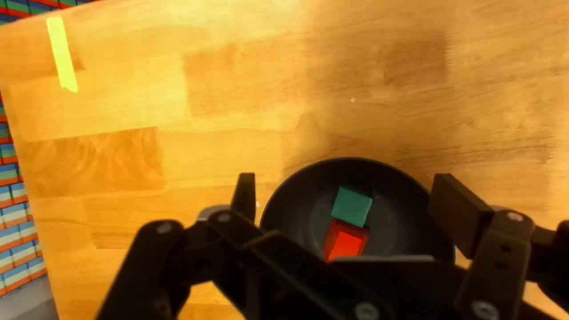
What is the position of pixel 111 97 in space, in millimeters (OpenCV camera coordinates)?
(-216, -80, 405)

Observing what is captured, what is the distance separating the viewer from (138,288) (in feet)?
0.27

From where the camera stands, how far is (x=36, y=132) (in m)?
0.44

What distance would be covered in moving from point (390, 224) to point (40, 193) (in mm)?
469

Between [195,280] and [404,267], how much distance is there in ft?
0.23

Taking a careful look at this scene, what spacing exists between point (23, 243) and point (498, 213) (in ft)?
2.73

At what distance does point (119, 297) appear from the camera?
0.08 m

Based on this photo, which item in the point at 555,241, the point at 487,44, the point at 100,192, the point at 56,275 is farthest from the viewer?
the point at 56,275

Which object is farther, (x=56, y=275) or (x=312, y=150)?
(x=56, y=275)

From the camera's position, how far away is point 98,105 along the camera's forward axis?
41.2cm

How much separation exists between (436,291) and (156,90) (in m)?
0.38

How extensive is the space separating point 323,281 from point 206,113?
1.077ft

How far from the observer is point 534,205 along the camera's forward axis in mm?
302

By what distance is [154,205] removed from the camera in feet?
1.37

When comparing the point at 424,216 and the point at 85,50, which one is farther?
the point at 85,50

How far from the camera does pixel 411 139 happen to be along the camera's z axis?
0.32 meters

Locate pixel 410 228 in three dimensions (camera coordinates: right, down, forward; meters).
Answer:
(0.124, 0.067, 0.327)

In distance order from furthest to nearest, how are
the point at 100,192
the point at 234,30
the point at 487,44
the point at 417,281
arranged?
the point at 100,192 → the point at 234,30 → the point at 487,44 → the point at 417,281

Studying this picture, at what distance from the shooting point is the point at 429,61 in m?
0.31

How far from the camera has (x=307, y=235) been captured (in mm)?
361

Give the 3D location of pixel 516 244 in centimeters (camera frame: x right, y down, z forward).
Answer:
(6.5, 2.4, 9.3)

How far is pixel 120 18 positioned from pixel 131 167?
0.18 meters

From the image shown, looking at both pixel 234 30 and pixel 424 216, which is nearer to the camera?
pixel 424 216
